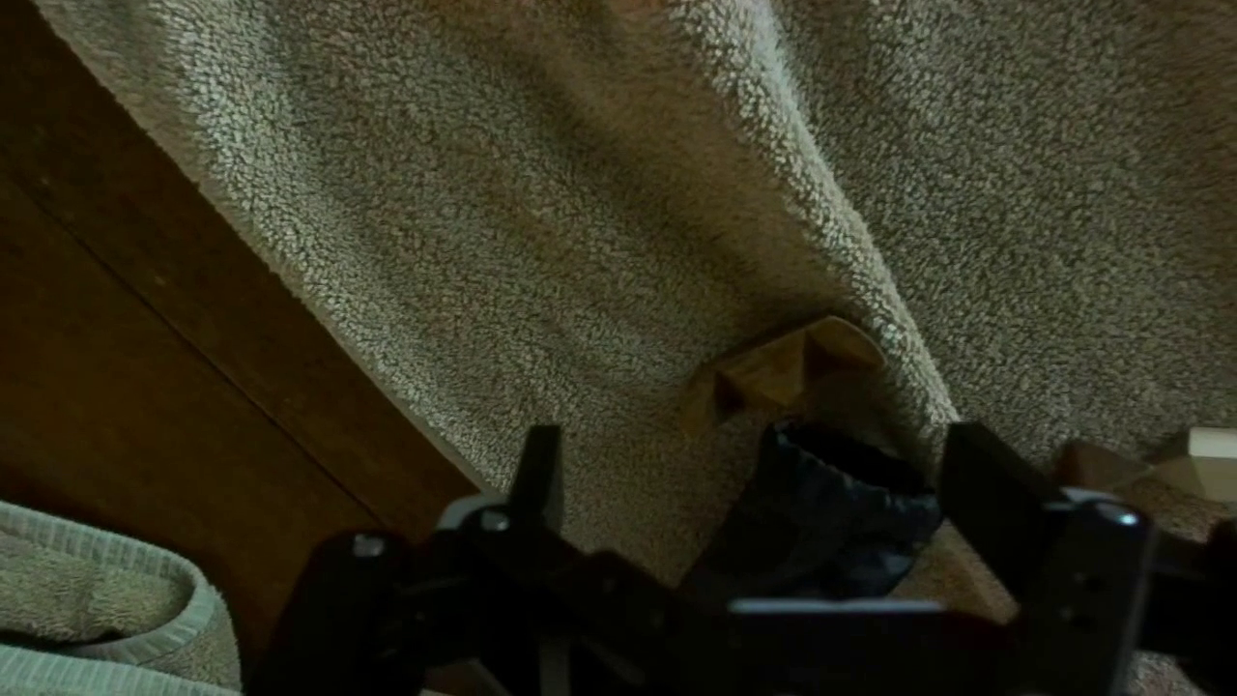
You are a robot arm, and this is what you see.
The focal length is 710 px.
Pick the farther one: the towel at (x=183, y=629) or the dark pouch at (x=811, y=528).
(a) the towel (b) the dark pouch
a
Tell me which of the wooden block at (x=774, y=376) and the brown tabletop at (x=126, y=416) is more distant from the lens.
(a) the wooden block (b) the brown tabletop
b
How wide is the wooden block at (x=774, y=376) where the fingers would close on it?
0.028 m
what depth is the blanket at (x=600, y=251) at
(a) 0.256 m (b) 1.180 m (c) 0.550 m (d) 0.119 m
a
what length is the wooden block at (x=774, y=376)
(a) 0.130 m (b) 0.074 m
b
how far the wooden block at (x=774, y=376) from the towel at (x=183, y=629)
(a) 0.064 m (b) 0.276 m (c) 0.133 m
b
